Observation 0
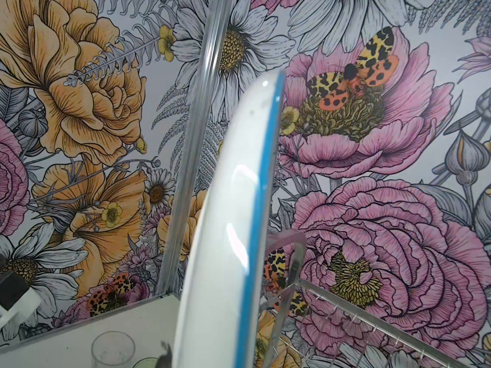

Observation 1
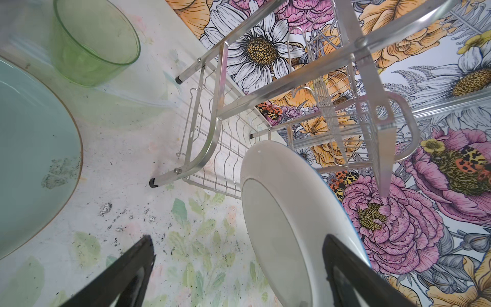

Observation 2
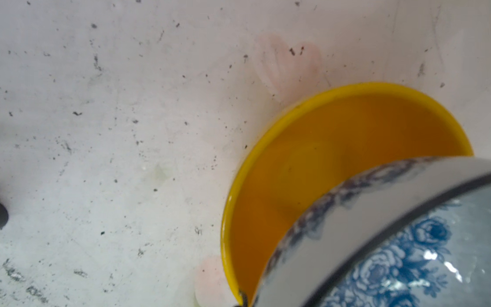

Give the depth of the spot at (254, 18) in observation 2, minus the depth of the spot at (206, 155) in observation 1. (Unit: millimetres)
-85 millimeters

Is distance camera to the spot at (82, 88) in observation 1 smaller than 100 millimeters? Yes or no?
No

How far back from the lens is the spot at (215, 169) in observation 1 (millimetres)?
443 millimeters

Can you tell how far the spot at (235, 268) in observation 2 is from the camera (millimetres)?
113 millimeters

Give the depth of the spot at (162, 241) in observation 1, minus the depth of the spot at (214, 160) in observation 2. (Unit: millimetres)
130 millimeters

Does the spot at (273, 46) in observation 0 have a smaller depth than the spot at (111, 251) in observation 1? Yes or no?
No

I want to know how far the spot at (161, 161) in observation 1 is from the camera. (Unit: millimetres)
325 millimeters

